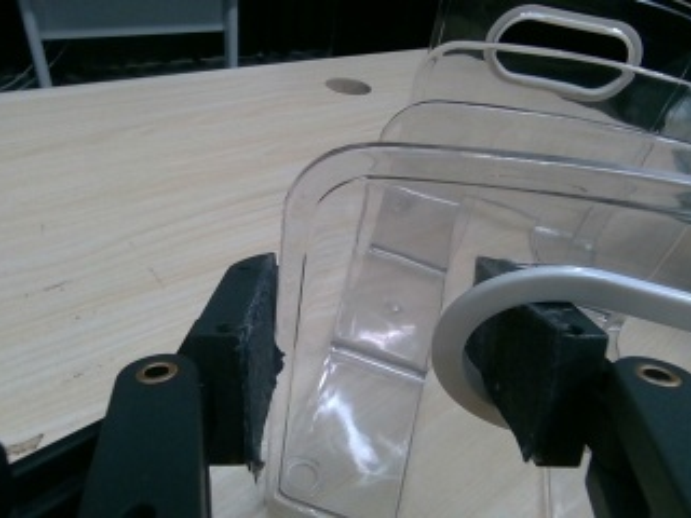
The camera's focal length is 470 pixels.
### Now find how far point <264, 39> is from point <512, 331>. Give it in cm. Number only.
254.2

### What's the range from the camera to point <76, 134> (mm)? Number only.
349

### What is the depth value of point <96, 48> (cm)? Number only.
193.2

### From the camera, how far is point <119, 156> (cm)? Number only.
33.3

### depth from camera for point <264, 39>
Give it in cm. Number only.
232.9

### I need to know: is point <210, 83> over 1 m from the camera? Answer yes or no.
No.

